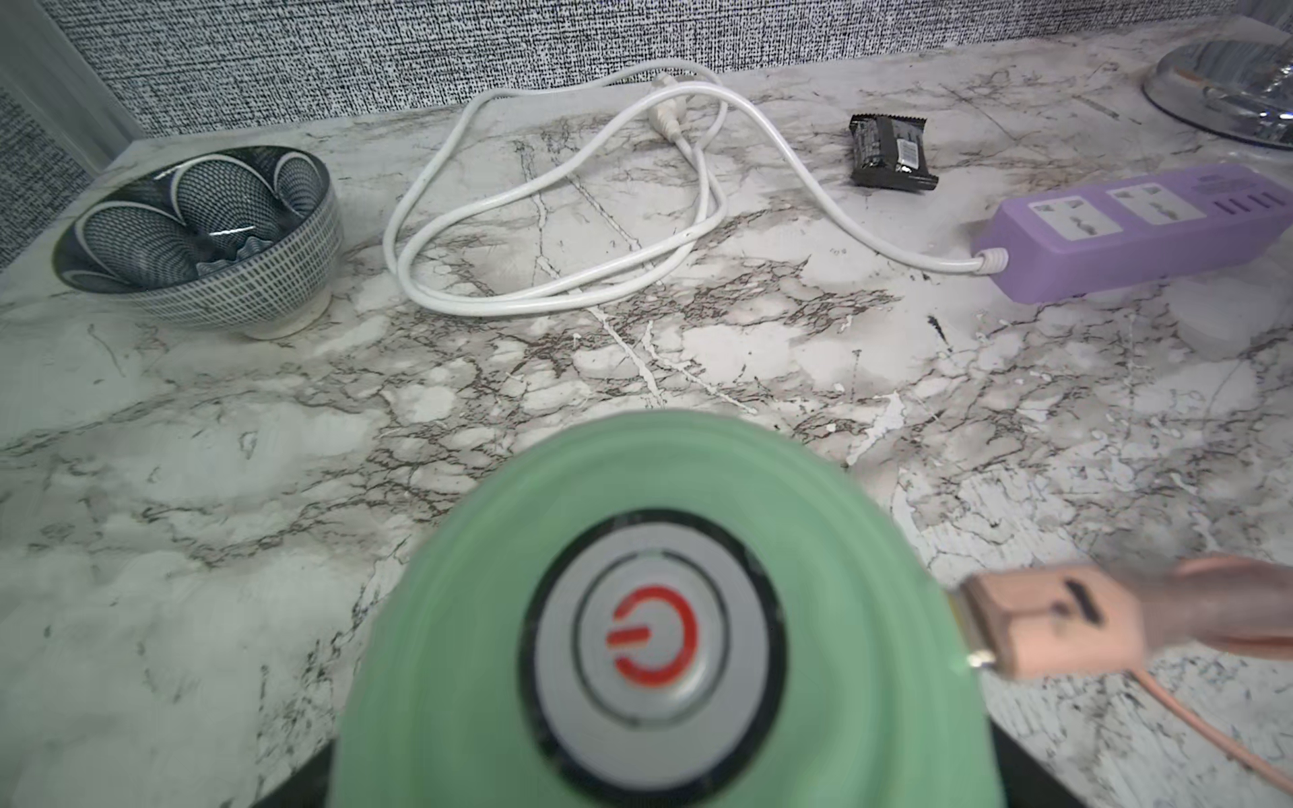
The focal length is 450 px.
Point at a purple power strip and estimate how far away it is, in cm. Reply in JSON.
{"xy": [1084, 240], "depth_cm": 22.7}
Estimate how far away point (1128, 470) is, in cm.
18.8
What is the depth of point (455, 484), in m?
0.192
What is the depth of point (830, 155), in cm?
33.9
